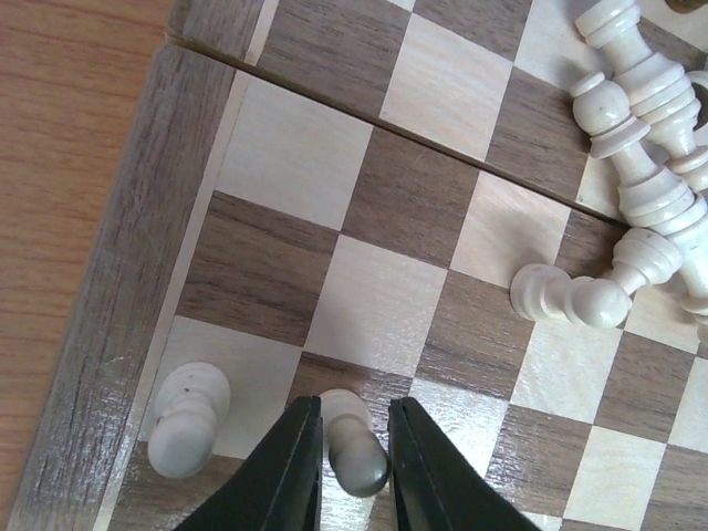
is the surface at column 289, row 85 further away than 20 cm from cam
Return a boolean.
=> False
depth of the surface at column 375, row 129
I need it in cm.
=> ~10.6 cm
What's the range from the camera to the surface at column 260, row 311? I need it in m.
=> ~0.102 m
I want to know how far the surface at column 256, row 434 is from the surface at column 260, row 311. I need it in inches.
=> ~1.2 in
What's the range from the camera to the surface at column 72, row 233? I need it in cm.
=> ~11.4 cm
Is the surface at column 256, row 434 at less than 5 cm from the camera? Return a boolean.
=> False
